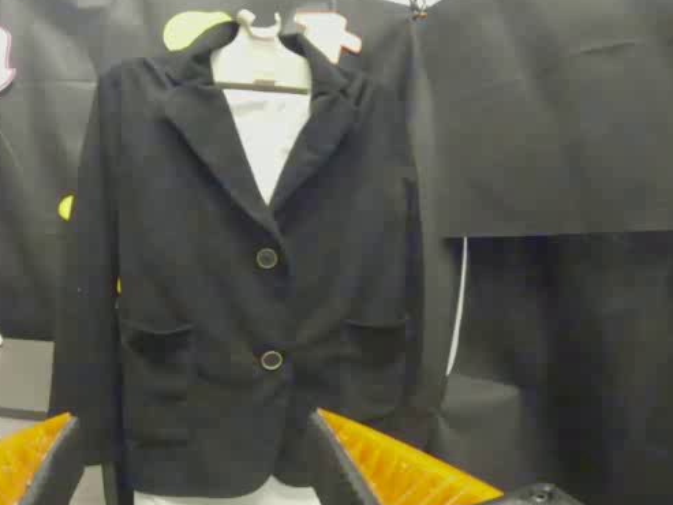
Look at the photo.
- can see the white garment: yep
